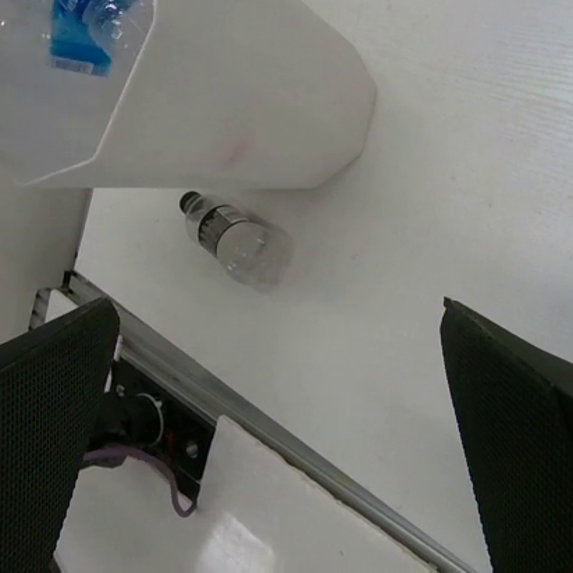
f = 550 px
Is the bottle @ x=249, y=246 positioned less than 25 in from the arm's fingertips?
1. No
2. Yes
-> 2.
